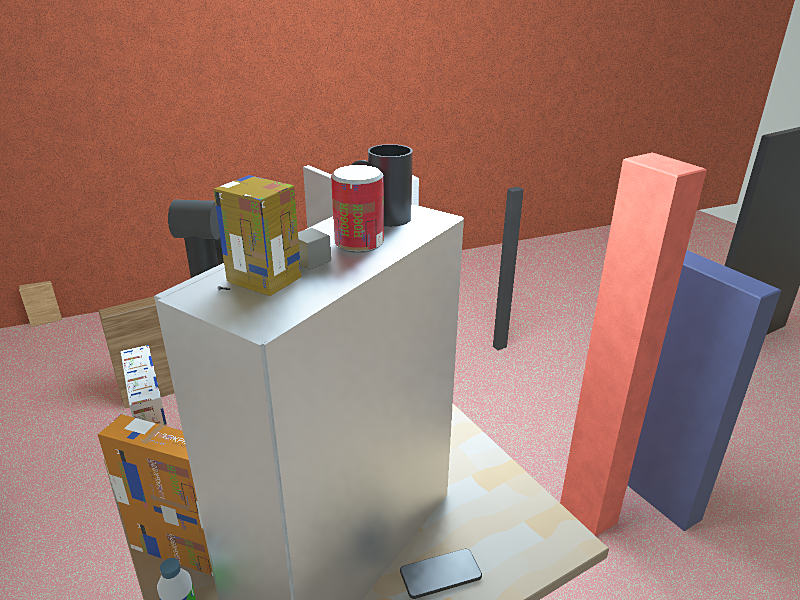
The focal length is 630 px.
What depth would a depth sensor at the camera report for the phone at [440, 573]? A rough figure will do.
46 in

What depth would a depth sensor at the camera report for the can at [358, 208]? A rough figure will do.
35 in

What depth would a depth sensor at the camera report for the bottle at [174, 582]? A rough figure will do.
40 in

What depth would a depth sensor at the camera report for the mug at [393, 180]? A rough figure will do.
38 in

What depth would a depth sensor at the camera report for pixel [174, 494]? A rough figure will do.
43 in

